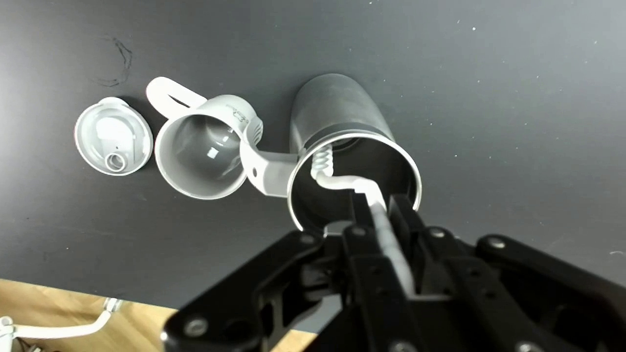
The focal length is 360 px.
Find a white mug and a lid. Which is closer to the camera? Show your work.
White mug: at (201, 146), depth ≈ 38.0 cm
Lid: at (114, 134), depth ≈ 42.7 cm
Comparison: 38.0 < 42.7
Answer: white mug
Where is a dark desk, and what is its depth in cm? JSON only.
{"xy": [513, 146], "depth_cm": 46.1}
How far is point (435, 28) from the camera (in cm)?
40.3
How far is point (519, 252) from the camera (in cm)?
11.5
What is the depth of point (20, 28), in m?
0.392
